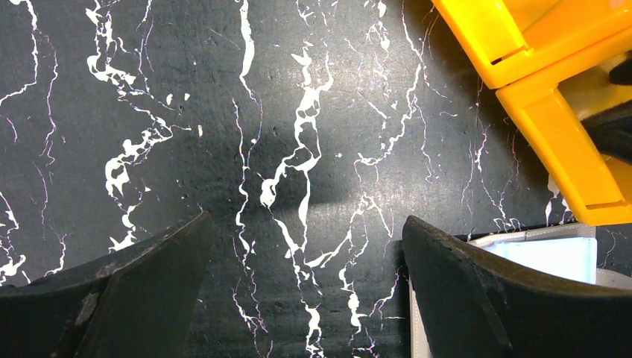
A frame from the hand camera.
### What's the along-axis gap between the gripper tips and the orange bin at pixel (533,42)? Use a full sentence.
The forward offset of the orange bin from the gripper's fingertips along the gripper's axis is 9.7 centimeters.

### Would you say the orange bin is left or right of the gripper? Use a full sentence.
In the photo, the orange bin is found to the right of the gripper.

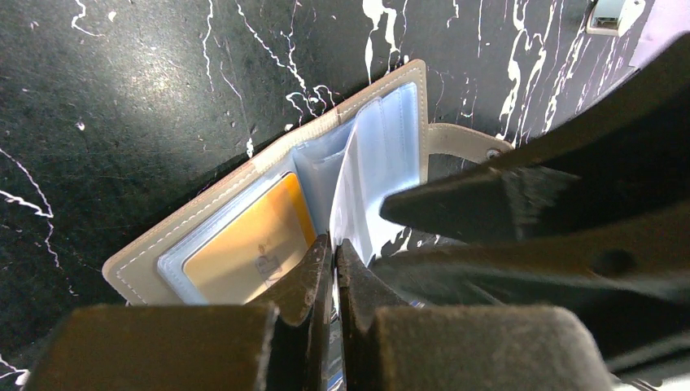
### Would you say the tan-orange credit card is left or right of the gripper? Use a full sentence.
In the photo, the tan-orange credit card is found to the left of the gripper.

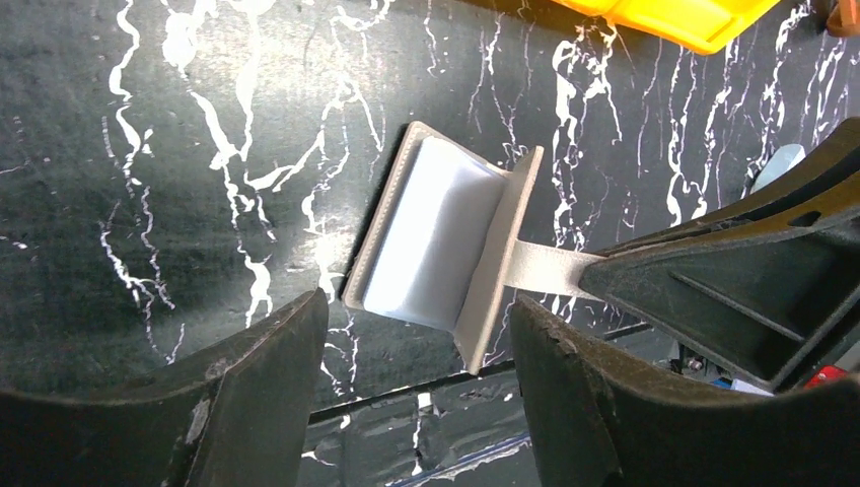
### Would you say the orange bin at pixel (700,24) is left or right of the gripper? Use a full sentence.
In the photo, the orange bin is found to the right of the gripper.

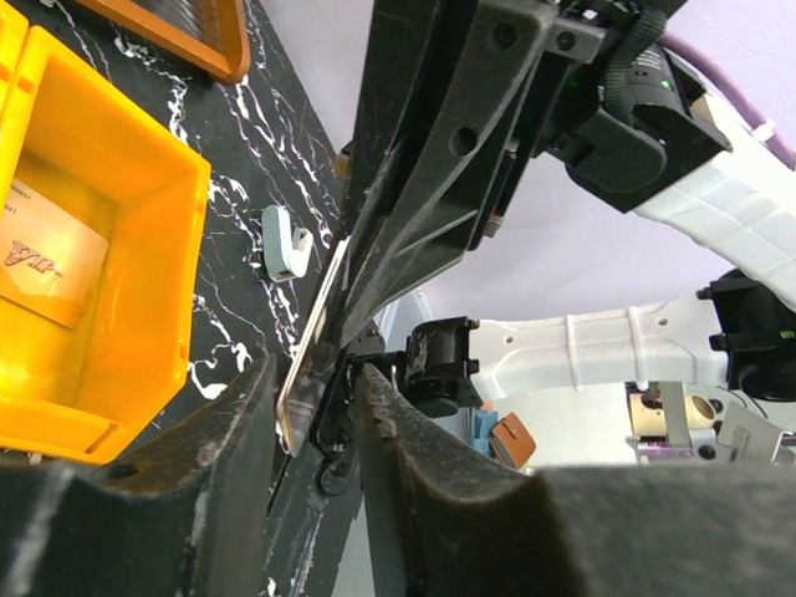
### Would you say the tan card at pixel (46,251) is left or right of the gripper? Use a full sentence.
In the photo, the tan card at pixel (46,251) is found to the left of the gripper.

